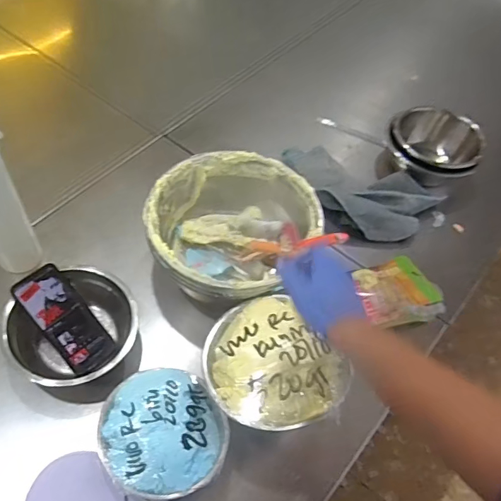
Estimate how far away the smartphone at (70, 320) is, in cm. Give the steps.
Opposite edges: (28, 275), (104, 365)
Actual span parallel to the image plane ≈ 18.2 cm
Span in the image = √((104 - 28)² + (365 - 275)²) = 118 px
Focal length ≈ 440 px
Depth = focal length · actual span / span in the image = 440 · 18.2 / 118 = 67.9 cm
